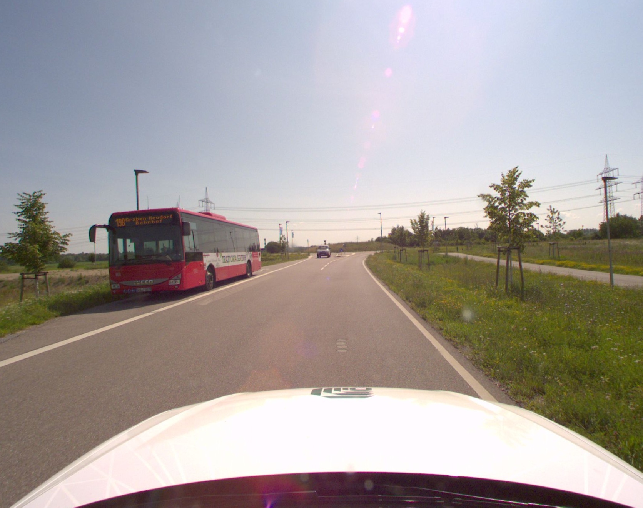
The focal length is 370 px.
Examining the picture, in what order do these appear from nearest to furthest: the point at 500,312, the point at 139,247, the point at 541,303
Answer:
1. the point at 500,312
2. the point at 541,303
3. the point at 139,247

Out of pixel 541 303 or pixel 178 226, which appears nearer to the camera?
pixel 541 303

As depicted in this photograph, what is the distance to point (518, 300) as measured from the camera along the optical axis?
8148mm

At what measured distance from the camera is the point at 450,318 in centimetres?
743

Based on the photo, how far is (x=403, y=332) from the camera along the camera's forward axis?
257 inches

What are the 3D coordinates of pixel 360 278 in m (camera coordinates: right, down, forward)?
(1.94, 1.18, 18.04)

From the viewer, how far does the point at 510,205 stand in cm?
1230

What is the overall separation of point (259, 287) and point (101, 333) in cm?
794

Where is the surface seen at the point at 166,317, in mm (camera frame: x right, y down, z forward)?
(-3516, 1431, 8719)

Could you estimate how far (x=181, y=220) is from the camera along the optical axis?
1239 cm

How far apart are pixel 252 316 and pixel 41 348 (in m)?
3.72

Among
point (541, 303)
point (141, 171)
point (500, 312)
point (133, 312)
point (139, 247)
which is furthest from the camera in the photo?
point (141, 171)

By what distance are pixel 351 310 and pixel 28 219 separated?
39.3 ft

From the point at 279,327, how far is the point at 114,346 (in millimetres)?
2694

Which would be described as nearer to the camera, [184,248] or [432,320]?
[432,320]

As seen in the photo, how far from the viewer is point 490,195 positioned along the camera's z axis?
1212 centimetres

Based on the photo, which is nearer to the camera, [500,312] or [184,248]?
[500,312]

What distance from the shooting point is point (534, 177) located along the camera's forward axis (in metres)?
12.1

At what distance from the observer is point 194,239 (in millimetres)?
13312

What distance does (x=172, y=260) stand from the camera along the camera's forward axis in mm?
12218

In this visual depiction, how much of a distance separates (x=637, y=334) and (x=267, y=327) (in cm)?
647

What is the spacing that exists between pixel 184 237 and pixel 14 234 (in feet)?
19.4

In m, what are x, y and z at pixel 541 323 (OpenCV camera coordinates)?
(3.57, 1.12, 5.93)
